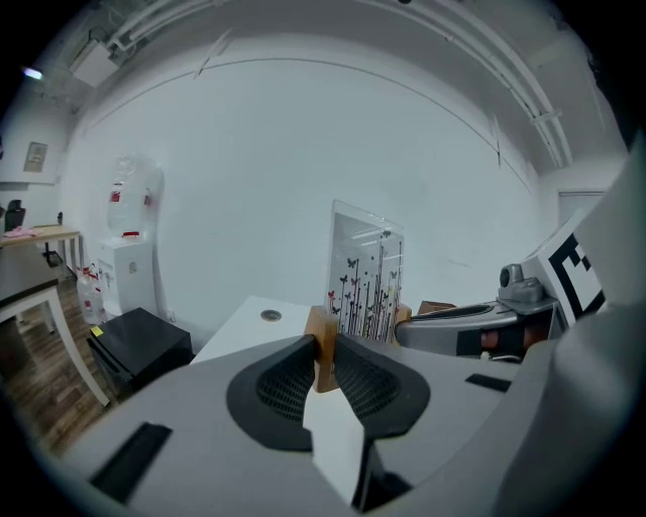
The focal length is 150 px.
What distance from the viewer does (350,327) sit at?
12.0 cm

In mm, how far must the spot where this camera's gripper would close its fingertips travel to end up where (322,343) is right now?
14

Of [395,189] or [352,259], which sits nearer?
[352,259]

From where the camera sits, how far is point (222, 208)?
667 mm

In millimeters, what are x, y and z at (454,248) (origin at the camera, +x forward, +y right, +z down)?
(801, 849, -69)

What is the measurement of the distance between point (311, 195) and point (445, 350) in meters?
0.73

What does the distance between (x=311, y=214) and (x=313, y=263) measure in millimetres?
236

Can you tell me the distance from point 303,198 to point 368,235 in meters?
0.64

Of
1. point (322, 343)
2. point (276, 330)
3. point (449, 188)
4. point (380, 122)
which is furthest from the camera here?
point (449, 188)

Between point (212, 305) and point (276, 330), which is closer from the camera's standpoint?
point (276, 330)

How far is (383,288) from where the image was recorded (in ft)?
0.44

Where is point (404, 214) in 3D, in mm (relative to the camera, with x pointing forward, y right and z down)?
(740, 434, -241)

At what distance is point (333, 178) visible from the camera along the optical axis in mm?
684

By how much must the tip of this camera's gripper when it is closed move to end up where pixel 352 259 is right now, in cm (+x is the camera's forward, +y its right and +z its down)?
(1.0, 1.6, -5.4)

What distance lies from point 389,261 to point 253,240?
2.319 feet

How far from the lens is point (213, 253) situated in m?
0.70

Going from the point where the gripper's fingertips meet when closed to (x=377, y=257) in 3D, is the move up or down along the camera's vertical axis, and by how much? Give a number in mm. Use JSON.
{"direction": "up", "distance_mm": 55}

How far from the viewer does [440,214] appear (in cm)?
75.6

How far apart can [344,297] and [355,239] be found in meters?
0.05

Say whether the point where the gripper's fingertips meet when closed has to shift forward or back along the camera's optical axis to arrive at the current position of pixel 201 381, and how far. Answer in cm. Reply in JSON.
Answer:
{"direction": "back", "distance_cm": 6.5}

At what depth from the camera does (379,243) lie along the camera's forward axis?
13.0 cm

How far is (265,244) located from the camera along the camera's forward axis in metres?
0.72

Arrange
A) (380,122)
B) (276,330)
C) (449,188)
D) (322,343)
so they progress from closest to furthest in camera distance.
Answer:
(322,343) < (276,330) < (380,122) < (449,188)

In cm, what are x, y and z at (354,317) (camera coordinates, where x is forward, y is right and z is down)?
(12.0, 2.6, 4.8)

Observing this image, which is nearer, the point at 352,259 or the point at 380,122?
the point at 352,259

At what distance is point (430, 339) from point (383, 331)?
0.04m

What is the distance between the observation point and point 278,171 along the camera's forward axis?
658 millimetres
